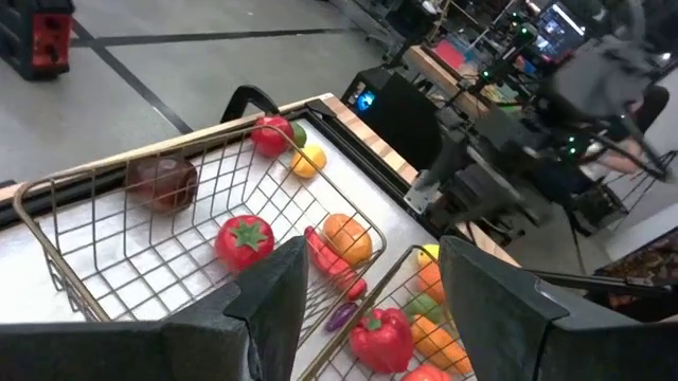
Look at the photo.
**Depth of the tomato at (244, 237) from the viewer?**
0.397 m

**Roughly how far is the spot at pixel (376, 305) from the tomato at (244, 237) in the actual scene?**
0.225 m

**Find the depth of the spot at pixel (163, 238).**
0.401 m

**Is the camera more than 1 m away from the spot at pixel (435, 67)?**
yes

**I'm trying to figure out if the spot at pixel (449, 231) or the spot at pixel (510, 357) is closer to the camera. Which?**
the spot at pixel (510, 357)

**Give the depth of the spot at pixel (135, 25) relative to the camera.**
2.075 m

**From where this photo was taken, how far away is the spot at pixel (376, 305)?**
0.503 m

